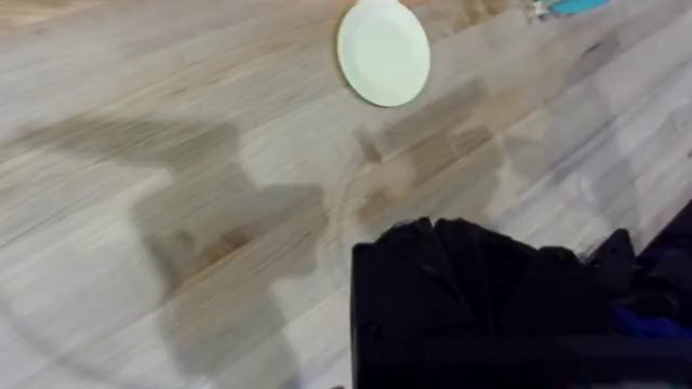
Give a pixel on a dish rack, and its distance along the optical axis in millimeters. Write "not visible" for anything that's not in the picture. not visible
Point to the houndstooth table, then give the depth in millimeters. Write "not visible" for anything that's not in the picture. not visible
